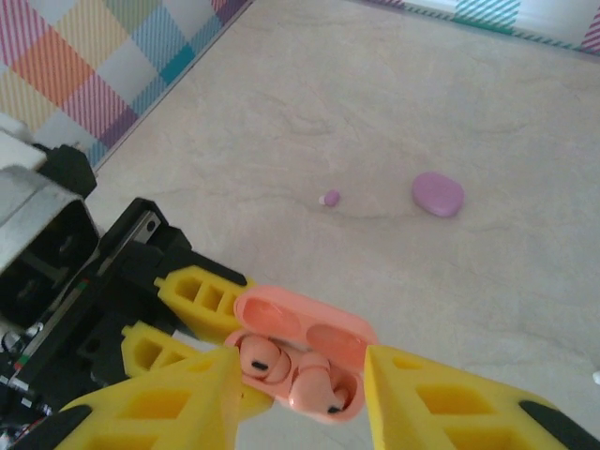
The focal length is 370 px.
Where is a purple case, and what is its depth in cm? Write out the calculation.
Position in the image: (438, 194)
Edges: (413, 182), (461, 206)
Apparent size = √((461 − 413)² + (206 − 182)²) = 54 px
Actual size ≈ 5.9 cm
Distance from the camera = focal length × actual size ÷ apparent size = 370 × 5.9 ÷ 54 = 40.4 cm
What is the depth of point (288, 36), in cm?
63.7
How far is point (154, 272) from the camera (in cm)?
16.2
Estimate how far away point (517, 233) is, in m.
0.40
